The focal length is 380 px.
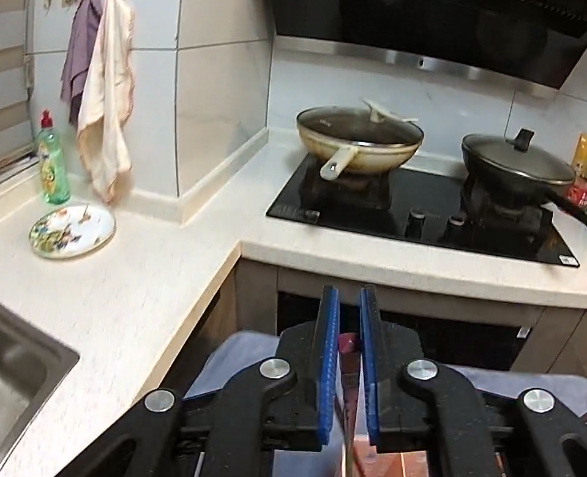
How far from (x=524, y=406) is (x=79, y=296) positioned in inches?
25.79

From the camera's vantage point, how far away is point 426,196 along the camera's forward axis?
0.979 meters

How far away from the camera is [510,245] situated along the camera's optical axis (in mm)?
782

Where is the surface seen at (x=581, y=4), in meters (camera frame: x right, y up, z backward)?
(0.630, 0.514, -0.530)

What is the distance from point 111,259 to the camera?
0.656 m

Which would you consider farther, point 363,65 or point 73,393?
point 363,65

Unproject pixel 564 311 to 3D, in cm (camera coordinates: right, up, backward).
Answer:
(59.7, -18.4, -67.9)

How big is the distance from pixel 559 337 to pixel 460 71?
78.7 centimetres

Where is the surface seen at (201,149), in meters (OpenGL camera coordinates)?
(-0.210, 0.194, -0.815)

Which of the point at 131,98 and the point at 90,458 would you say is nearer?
the point at 90,458

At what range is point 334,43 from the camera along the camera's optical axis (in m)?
0.993

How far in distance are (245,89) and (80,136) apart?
0.496m

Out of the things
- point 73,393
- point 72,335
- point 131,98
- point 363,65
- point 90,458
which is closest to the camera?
point 90,458

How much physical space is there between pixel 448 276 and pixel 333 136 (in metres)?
0.394

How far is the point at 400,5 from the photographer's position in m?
0.816

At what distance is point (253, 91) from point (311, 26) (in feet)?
0.843

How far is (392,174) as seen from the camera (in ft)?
3.600

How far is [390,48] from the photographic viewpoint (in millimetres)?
949

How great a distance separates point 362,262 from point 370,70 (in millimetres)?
672

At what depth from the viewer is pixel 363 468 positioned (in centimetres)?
34.8

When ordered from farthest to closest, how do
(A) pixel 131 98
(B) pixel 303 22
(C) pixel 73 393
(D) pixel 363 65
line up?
(D) pixel 363 65, (B) pixel 303 22, (A) pixel 131 98, (C) pixel 73 393

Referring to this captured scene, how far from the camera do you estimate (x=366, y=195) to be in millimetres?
934

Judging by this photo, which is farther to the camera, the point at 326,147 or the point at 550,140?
the point at 550,140
